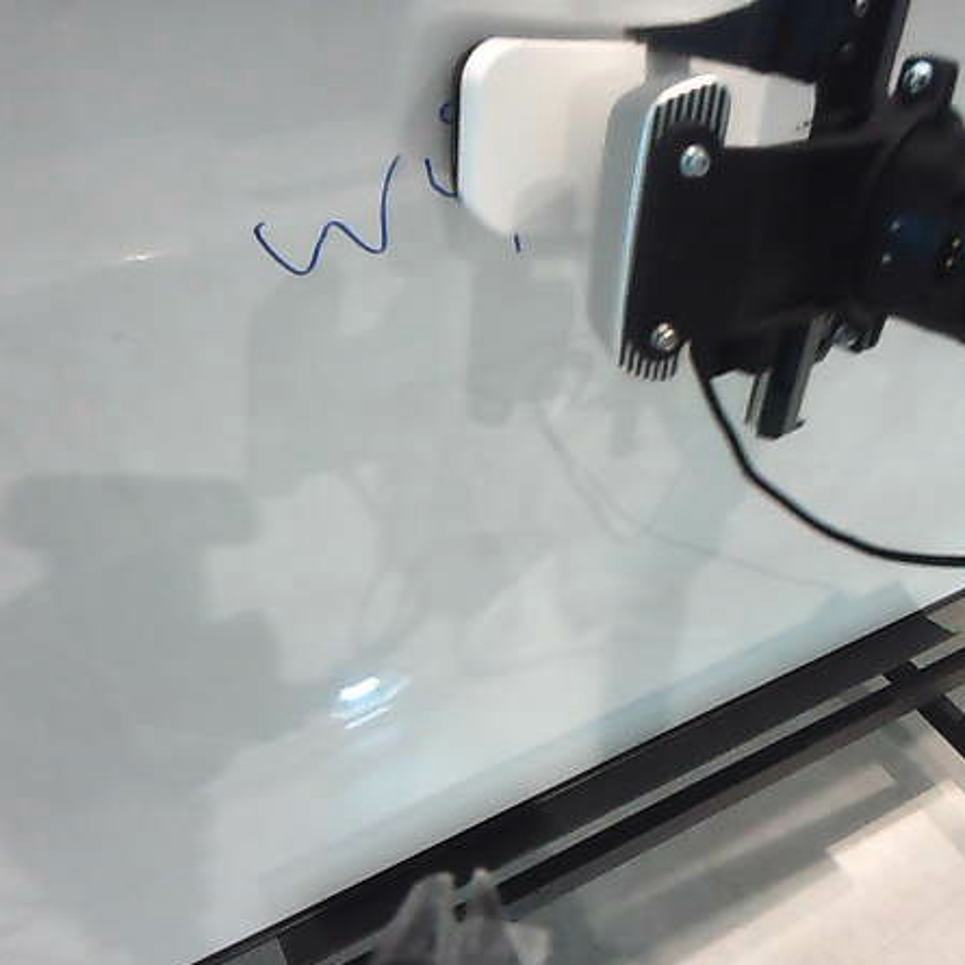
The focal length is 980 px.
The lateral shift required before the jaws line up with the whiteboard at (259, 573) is 4.7 inches to the left.
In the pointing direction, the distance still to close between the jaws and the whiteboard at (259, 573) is 11.5 inches.
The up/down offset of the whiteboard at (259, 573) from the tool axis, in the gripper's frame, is 5.7 inches down.
